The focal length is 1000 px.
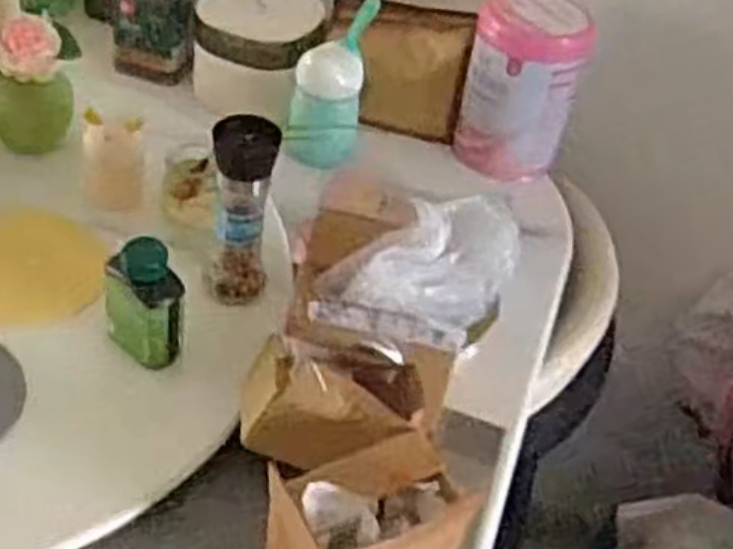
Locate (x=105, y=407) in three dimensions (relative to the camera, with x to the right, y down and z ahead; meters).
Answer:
(-0.228, 0.117, 0.863)

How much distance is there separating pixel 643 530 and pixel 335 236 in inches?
23.40

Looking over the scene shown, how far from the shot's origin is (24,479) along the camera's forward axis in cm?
79.8

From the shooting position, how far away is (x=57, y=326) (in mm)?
915

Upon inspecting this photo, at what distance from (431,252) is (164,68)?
581mm

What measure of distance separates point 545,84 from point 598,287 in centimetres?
23.6

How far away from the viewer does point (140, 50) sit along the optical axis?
125.9 cm

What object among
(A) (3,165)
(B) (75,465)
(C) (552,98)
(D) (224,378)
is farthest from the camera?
(C) (552,98)

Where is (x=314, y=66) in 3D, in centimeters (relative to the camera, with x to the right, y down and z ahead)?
(-6.0, -24.1, 114.8)

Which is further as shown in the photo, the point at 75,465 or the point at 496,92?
the point at 496,92

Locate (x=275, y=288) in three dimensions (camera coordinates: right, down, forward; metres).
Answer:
(-0.093, 0.014, 1.020)

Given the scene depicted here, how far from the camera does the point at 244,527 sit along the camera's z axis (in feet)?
2.710

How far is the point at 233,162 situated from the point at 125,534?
1.069 ft

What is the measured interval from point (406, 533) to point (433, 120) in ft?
2.118

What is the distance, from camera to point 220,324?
0.932 meters

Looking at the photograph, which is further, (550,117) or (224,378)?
(550,117)

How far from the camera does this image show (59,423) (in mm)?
841

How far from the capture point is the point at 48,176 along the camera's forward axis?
1.013m

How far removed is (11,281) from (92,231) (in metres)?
0.100

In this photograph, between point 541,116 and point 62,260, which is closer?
point 62,260

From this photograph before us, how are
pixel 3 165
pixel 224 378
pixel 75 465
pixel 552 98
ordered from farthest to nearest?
pixel 552 98, pixel 3 165, pixel 224 378, pixel 75 465

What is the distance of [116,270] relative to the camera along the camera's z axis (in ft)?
2.756

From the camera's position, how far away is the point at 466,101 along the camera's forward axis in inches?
47.88
